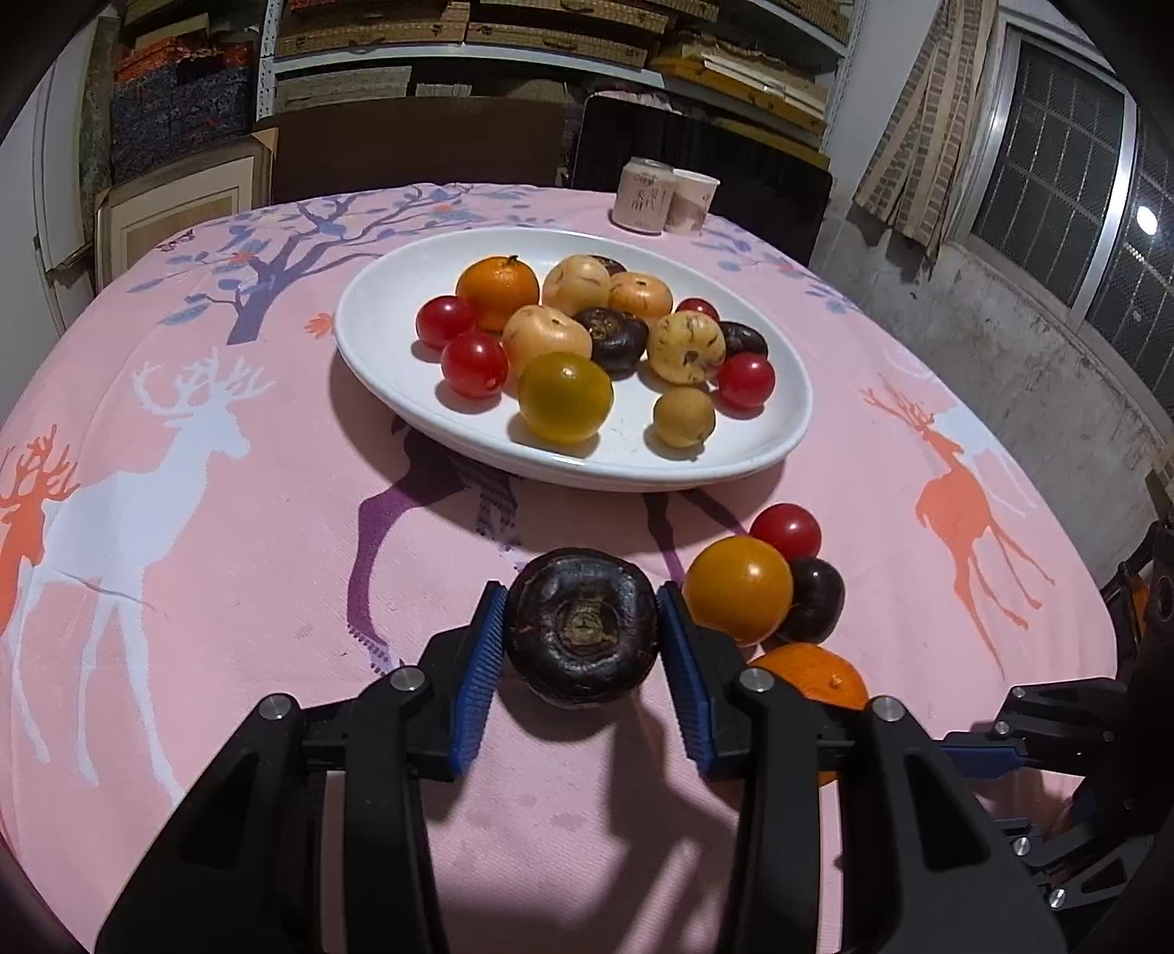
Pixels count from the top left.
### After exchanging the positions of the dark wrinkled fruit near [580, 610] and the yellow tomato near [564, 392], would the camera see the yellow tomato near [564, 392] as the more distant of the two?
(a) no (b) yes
a

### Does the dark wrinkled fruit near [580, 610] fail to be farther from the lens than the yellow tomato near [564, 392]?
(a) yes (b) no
a

